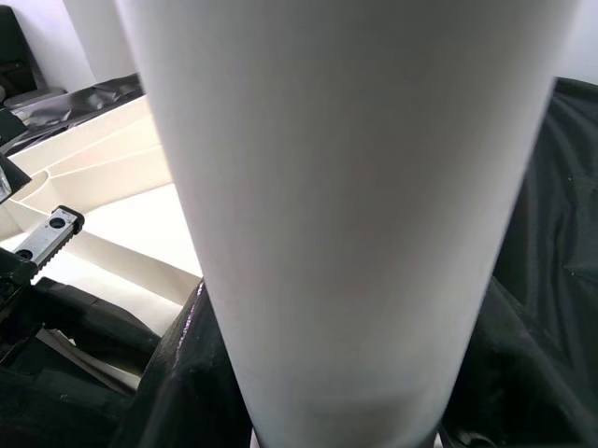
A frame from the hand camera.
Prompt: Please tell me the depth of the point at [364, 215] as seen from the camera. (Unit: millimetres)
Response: 53

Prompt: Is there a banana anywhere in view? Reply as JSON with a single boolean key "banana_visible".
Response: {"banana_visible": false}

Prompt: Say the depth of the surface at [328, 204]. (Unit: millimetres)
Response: 52

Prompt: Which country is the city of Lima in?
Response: Peru

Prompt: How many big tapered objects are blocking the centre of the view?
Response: Just one

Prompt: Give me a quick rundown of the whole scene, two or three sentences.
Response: A smooth, pale grey tapered object fills the middle of the frame, very close to the camera and a bit blurry. Behind it on the left is a cream-coloured structure with raised edges, along with some black mechanical parts. Dark, wrinkled sheet-like material shows on the right, with a pale wall behind.

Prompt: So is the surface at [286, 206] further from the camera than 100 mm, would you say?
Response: no

